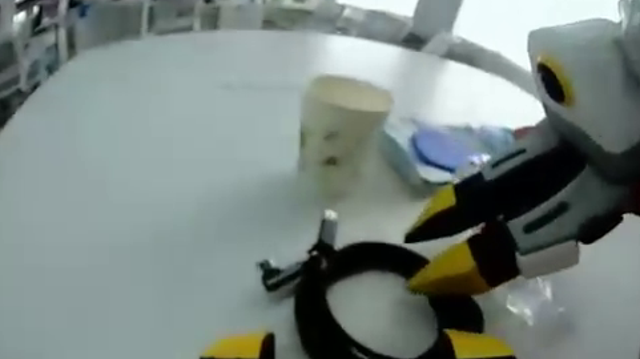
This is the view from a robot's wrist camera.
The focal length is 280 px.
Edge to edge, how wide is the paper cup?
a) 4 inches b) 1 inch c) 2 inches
c)

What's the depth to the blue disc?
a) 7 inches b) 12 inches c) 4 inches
b)

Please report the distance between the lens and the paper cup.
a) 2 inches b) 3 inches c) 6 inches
c)

